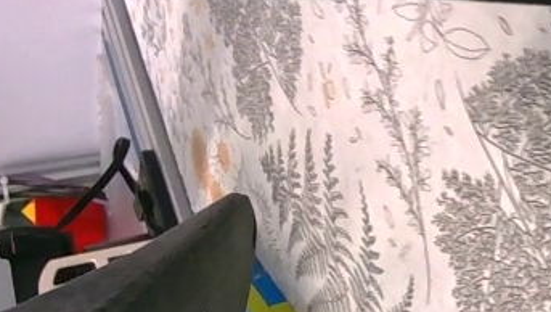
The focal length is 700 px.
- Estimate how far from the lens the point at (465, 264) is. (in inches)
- It's about 8 inches away.
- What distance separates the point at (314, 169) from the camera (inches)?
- Around 12 inches.
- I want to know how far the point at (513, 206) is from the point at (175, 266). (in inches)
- I'd say 4 inches.
